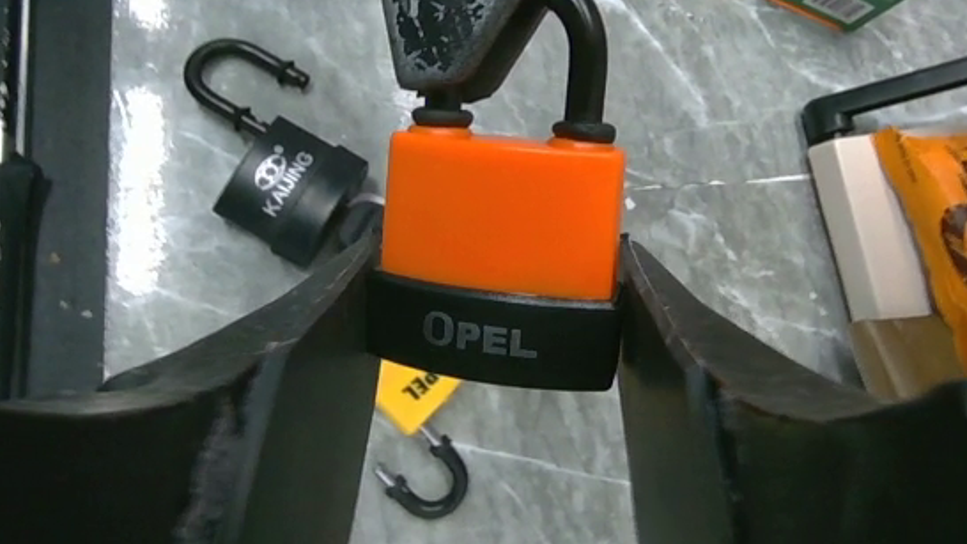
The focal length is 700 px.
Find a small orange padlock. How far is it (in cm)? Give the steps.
Position in the image: (493, 289)
Edge pixels: (388, 176), (622, 183)
Apparent span = sqrt((622 - 388)^2 + (183 - 176)^2) = 234 px
Actual span ≈ 4.0 cm
Depth = focal length * actual span / apparent span = 700 * 4.0 / 234 = 12.0 cm
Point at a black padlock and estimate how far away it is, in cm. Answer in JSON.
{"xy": [294, 179], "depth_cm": 30.9}
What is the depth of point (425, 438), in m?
0.322
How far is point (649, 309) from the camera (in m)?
0.105
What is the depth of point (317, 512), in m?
0.102
